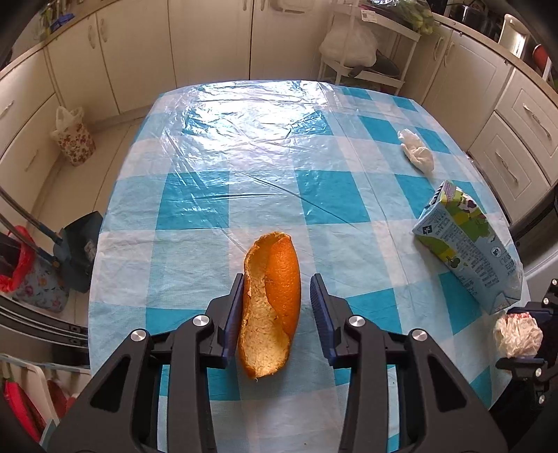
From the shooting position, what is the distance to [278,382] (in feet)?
0.323

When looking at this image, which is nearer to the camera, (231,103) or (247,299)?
(247,299)

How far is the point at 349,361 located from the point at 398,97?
0.440 m

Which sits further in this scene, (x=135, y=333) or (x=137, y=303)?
(x=137, y=303)

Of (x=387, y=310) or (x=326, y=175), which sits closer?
(x=387, y=310)

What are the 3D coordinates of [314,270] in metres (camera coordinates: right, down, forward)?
(0.024, 0.030, 0.139)

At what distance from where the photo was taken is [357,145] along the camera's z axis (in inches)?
8.50

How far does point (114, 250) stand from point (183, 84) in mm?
1059

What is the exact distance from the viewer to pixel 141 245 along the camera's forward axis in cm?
13.1

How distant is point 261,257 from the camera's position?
121 millimetres

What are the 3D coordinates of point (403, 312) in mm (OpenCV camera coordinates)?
(91, 62, 126)

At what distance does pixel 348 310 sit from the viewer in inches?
3.39

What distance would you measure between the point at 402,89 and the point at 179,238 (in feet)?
3.890

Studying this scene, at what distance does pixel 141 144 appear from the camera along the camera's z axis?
185 mm

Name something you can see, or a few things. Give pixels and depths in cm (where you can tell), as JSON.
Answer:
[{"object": "wrapper", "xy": [518, 335]}, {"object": "red-lined bin", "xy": [17, 258]}, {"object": "long orange peel", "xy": [270, 307], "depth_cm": 10.3}, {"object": "floral bag", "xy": [75, 139]}, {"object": "blue-checked tablecloth", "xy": [244, 139], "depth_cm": 19.9}, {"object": "dustpan", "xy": [82, 251]}]

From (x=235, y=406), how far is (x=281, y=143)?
0.218 m

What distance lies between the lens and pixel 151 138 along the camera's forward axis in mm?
191

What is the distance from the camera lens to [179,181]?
0.164 metres
